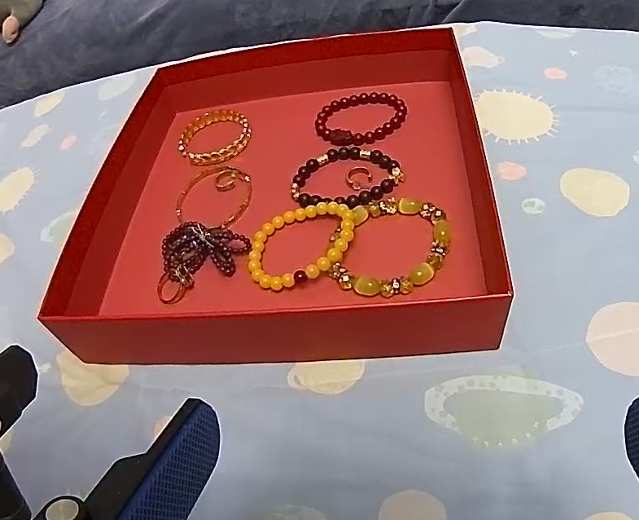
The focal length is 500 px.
Query: At what distance from the camera does the red tray at pixel (274,340) appear?
Result: 23.6 cm.
Query: Answer this for the image: point (518,188) closer to the camera than point (120,104)? (yes/no)
Result: Yes.
Query: I'd like to know which is nearer the camera: point (21,86) or point (78,374).
Result: Point (78,374).
